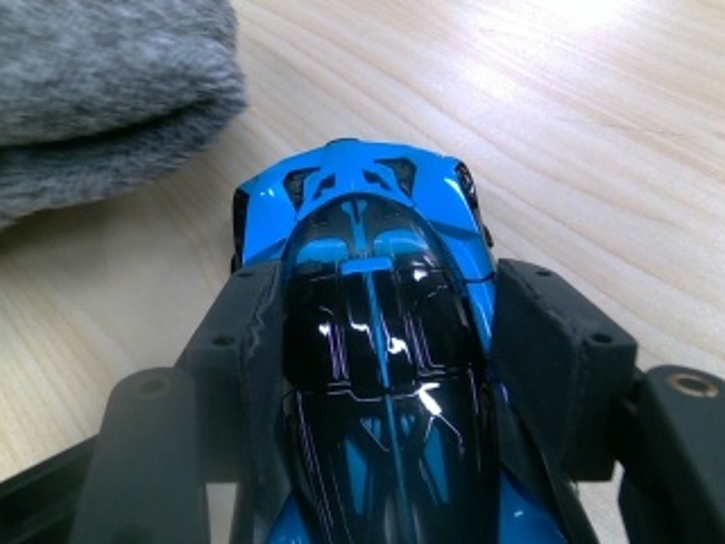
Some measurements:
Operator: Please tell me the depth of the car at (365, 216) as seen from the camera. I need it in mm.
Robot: 116
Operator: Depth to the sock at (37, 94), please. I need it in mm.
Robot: 107
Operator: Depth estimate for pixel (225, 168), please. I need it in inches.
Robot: 6.9
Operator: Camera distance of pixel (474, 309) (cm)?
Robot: 9.7
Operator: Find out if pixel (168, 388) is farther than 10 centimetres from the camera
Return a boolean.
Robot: False
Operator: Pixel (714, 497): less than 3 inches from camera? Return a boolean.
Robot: True
